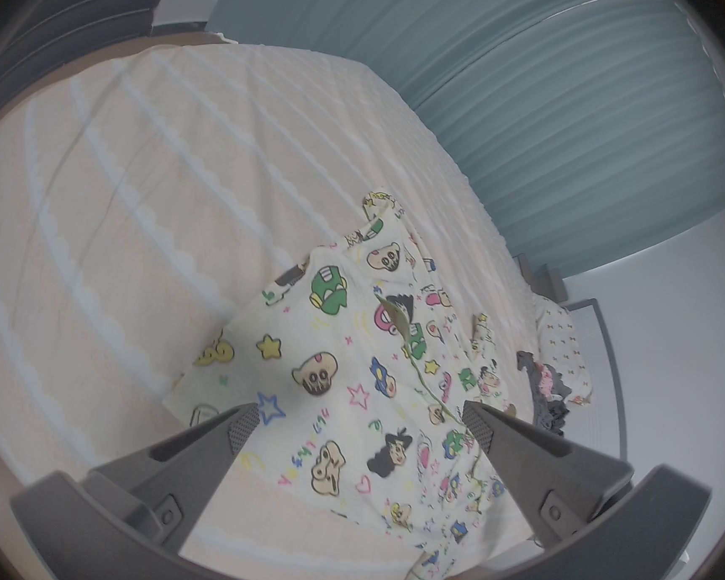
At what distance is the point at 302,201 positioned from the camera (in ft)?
0.817

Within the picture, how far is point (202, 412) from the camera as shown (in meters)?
0.118

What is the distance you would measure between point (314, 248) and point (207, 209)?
0.381 feet

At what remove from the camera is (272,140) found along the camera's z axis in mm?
249

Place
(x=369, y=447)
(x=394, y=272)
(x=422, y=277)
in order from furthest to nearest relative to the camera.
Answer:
(x=422, y=277) → (x=394, y=272) → (x=369, y=447)

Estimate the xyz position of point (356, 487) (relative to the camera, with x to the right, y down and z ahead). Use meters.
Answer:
(-0.005, 0.193, 0.165)

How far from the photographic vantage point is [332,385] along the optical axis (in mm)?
192

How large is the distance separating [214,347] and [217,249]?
3.32 inches

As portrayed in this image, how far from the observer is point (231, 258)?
0.173 meters

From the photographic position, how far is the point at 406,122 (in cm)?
69.8

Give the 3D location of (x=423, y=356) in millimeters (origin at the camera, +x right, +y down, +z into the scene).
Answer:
(83, 89, 282)

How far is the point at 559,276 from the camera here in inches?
56.08

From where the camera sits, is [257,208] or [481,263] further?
[481,263]

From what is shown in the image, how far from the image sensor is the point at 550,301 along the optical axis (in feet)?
3.724

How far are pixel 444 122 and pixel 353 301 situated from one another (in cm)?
135.1

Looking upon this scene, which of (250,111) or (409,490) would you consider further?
(250,111)

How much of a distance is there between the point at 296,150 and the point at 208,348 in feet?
0.913

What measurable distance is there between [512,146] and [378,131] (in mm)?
1073

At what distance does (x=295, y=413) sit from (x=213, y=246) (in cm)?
15.9

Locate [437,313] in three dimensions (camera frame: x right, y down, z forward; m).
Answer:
(0.122, 0.037, 0.343)

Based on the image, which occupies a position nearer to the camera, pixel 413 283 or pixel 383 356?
pixel 383 356

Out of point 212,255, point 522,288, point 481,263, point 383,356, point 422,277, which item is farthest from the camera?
point 522,288

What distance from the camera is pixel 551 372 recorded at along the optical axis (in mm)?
768
